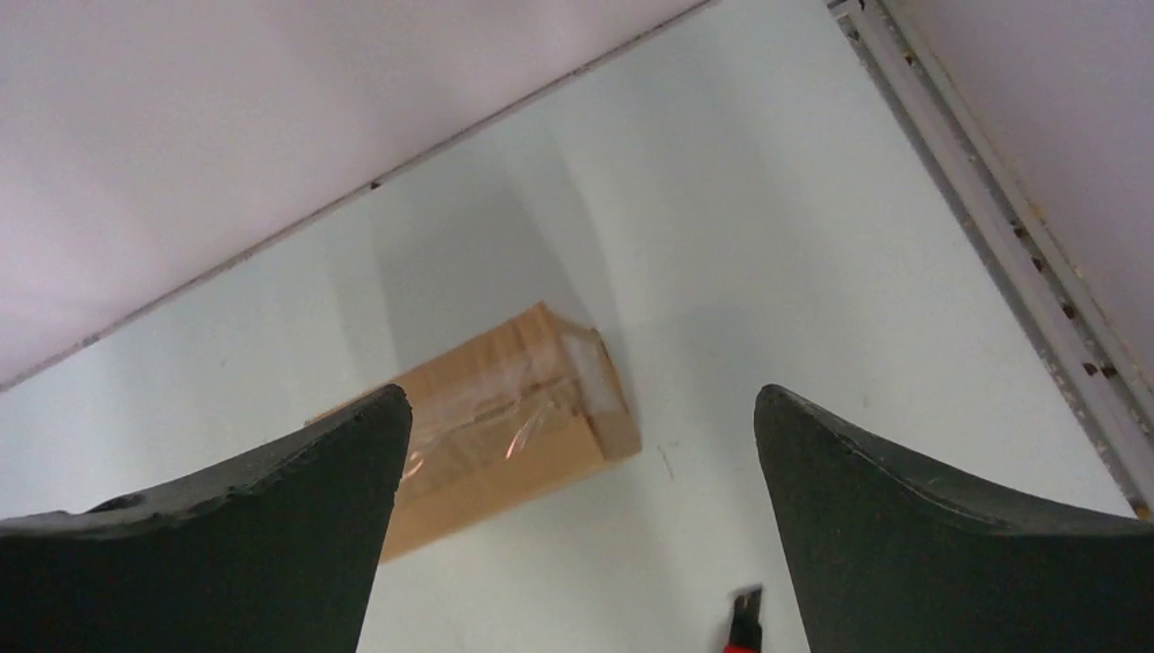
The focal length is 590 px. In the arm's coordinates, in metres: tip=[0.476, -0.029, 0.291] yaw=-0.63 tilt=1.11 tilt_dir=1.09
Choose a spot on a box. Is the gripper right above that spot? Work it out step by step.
Box: pixel (523, 422)
Where the gripper would land: (702, 429)
Error right in the picture ≈ -0.081 m
Error up in the picture ≈ 0.001 m
Picture right, in the arm's axes = (cos(yaw), sin(yaw)) = (cos(-0.63), sin(-0.63)) = (0.808, -0.589)
Picture up, in the arm's axes = (-sin(yaw), cos(yaw)) = (0.589, 0.808)
Move = error right · picture right + error up · picture up = -0.081 · (0.808, -0.589) + 0.001 · (0.589, 0.808) = (-0.065, 0.049) m
Goal = tip + move = (0.476, -0.029) + (-0.065, 0.049) = (0.411, 0.020) m
Length of the move = √((-0.065)² + 0.049²) = 0.081 m
Lined up (within 0.02 m)? 0.081 ≥ 0.02, so no
